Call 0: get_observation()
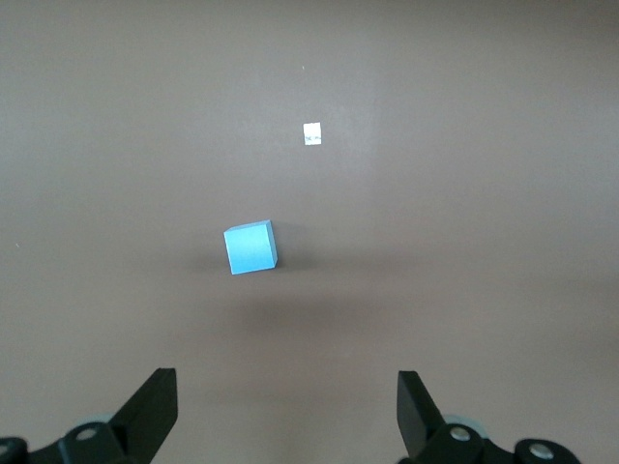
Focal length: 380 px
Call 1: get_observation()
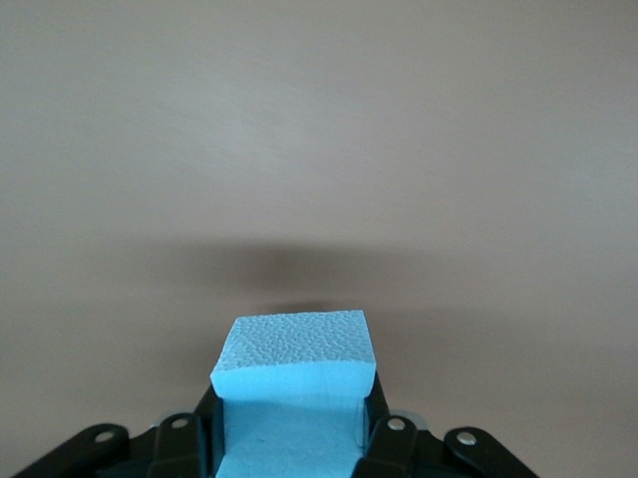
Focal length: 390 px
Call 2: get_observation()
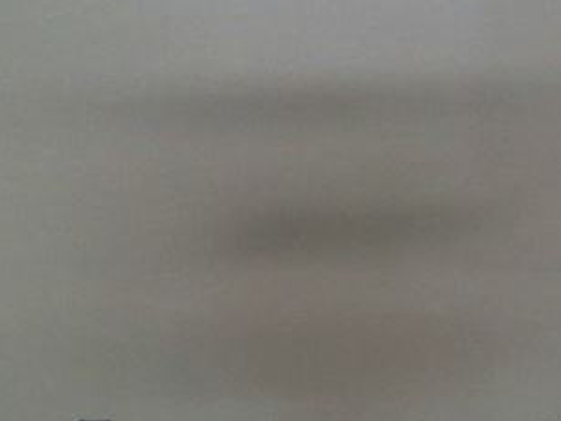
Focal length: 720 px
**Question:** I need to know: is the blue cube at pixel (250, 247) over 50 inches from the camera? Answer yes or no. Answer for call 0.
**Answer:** No.

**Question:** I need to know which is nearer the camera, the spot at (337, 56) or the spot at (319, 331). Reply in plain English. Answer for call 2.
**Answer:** The spot at (337, 56) is in front.

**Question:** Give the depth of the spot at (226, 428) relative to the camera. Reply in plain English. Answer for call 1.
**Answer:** 5.2 inches.

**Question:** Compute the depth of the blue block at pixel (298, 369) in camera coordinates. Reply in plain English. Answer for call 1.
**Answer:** Approximately 5.3 inches.

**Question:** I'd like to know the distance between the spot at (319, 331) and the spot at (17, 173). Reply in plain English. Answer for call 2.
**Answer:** About 10.6 inches.

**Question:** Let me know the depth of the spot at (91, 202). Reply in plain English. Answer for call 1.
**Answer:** Roughly 9.1 inches.

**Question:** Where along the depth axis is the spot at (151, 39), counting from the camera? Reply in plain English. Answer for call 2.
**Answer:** Roughly 20.7 inches from the viewpoint.

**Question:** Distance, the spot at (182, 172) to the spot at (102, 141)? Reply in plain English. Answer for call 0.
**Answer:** Around 4.8 inches.

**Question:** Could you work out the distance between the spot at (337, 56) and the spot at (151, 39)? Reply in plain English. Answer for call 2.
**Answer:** About 5.3 inches apart.

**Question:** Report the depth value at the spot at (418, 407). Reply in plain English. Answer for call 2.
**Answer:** It's roughly 24.5 inches from the lens.

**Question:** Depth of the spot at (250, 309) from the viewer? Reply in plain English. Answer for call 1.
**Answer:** The spot at (250, 309) sits about 9.8 inches away.

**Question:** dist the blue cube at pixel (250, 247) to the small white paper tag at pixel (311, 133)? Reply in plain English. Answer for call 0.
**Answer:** Roughly 7.3 inches.

